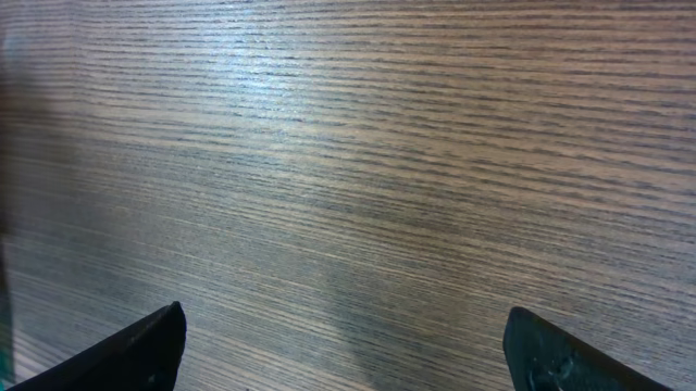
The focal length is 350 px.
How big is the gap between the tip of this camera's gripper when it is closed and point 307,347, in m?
0.053

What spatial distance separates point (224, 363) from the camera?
15.5 centimetres

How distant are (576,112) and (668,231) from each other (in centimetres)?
4.1

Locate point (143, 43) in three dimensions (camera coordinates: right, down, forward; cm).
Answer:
(-8.5, -6.4, 14.8)

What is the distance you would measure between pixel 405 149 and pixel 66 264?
18.5cm

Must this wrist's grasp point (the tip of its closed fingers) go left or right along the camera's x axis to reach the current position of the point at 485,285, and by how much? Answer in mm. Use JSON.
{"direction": "right", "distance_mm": 46}

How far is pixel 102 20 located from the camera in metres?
0.154

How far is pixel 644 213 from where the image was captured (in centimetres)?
9.7

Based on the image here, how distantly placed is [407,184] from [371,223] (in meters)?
0.019

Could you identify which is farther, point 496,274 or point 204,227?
point 204,227

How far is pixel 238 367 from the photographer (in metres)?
0.152

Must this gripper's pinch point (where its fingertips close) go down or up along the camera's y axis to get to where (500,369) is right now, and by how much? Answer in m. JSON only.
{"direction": "down", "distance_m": 0.023}

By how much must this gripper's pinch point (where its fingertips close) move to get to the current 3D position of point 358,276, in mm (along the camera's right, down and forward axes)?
(5, -5, 33)

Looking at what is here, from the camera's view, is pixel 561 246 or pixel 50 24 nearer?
pixel 561 246

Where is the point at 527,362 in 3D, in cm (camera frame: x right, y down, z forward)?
(4.4, 4.0, 8.3)

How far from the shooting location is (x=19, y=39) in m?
0.173

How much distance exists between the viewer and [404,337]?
0.411 feet

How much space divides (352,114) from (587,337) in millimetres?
101

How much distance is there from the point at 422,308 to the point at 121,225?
14.1 centimetres

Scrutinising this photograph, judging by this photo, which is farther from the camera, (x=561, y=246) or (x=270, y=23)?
(x=270, y=23)

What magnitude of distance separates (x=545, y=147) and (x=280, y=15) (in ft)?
0.325

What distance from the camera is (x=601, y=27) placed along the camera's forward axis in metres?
0.095

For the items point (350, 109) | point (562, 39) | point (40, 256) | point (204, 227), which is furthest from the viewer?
point (40, 256)

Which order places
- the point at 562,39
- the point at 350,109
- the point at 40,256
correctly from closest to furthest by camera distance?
the point at 562,39, the point at 350,109, the point at 40,256

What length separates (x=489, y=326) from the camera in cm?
11.5

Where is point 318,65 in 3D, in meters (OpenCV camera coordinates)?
(-0.009, -0.045, 0.123)

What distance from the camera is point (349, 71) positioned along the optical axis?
0.393 feet
